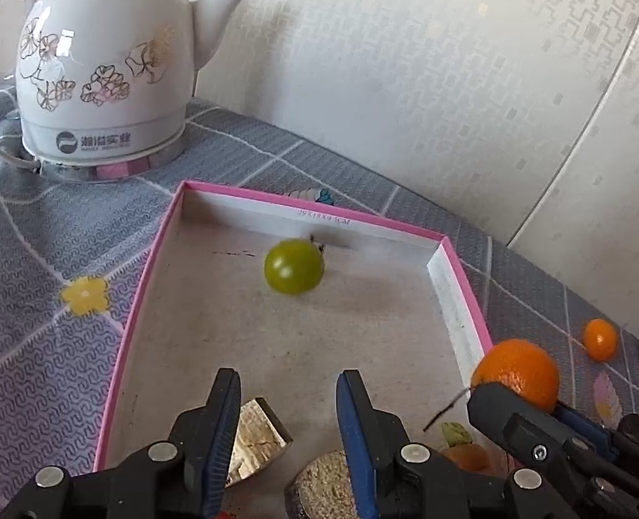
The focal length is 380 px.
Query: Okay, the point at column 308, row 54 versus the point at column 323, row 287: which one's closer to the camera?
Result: The point at column 323, row 287
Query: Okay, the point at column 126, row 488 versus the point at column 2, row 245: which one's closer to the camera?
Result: The point at column 126, row 488
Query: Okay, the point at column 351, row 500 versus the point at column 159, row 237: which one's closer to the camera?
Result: The point at column 351, row 500
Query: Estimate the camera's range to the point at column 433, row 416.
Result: ~18.9 cm
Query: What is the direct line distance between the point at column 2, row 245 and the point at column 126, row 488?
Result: ~18.3 cm
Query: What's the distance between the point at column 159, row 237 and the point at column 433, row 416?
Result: ~17.4 cm
